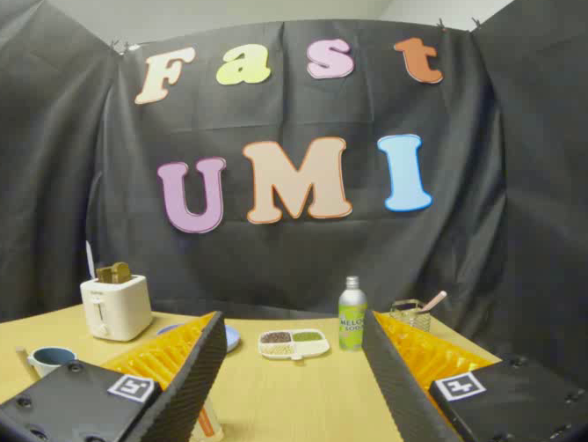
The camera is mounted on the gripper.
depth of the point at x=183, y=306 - 99.3 cm
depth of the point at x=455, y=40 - 85.2 cm
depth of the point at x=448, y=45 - 86.4 cm
